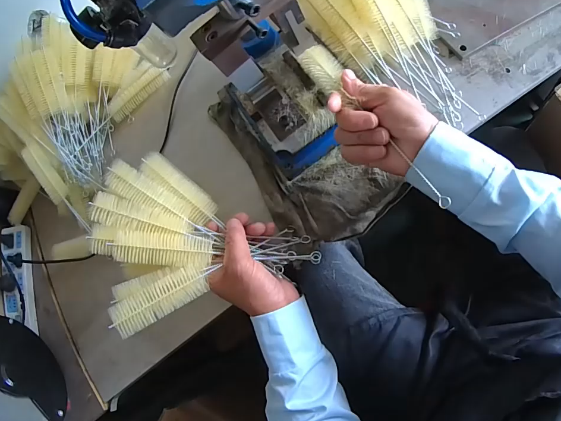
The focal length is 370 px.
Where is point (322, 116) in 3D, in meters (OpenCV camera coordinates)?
(0.047, -0.111, 0.424)

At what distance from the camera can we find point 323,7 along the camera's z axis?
1.238 ft

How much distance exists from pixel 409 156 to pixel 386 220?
2.685ft

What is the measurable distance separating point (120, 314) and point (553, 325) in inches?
20.82

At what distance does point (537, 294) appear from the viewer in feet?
1.31

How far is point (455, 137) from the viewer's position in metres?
0.31

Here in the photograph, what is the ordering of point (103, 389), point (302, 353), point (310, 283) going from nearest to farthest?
point (302, 353)
point (310, 283)
point (103, 389)

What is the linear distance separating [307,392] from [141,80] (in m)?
0.53

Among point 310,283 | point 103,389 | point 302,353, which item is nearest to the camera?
point 302,353

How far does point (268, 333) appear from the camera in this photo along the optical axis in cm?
37.8

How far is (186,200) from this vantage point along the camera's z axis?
17.01 inches

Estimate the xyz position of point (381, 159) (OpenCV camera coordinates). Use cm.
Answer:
(9.8, -5.1, 34.8)

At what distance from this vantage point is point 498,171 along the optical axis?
294 millimetres

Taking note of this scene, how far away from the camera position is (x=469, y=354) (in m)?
0.39

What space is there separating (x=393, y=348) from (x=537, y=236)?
0.848 feet

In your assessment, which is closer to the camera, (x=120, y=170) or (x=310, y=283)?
(x=120, y=170)

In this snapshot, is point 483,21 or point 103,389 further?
point 103,389

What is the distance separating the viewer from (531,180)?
0.29 meters

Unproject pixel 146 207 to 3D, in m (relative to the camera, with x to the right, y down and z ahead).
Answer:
(-0.158, -0.005, 0.407)

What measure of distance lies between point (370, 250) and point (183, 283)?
0.79 metres

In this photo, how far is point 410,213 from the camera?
1.05 m

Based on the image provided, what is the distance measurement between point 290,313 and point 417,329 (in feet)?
0.69
